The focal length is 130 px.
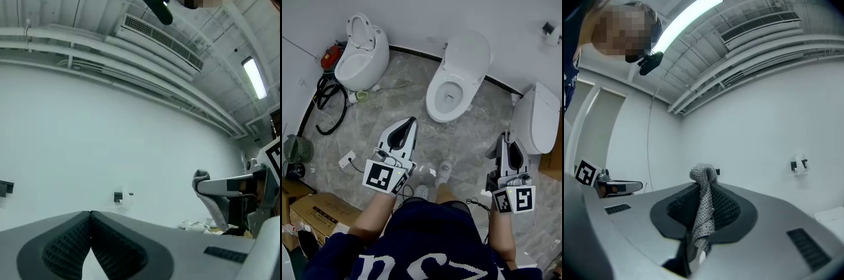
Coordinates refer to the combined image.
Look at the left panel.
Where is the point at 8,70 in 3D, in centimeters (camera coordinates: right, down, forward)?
(-163.4, -102.6, 99.1)

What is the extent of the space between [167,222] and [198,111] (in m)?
2.460

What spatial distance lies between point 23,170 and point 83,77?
1.516 metres

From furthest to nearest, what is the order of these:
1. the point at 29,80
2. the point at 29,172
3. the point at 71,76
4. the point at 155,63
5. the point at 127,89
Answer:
the point at 127,89 > the point at 155,63 > the point at 71,76 > the point at 29,80 > the point at 29,172

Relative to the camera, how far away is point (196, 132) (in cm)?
291.4

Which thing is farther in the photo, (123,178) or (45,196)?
(123,178)

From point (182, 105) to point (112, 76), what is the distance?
1.556 meters

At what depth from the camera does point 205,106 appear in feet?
9.199

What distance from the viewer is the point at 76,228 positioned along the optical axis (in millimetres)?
71

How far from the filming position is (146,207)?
1.510 meters

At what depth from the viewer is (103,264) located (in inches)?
2.95

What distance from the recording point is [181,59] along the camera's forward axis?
1.851 meters

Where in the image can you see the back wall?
[74,122]

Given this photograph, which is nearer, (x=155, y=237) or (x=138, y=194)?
(x=155, y=237)

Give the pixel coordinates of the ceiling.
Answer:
(74, 2)

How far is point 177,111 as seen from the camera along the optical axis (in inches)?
106.97

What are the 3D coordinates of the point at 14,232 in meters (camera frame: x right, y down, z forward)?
(-0.069, 0.058, 0.040)

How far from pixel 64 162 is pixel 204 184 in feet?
4.052

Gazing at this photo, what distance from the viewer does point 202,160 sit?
8.760 feet
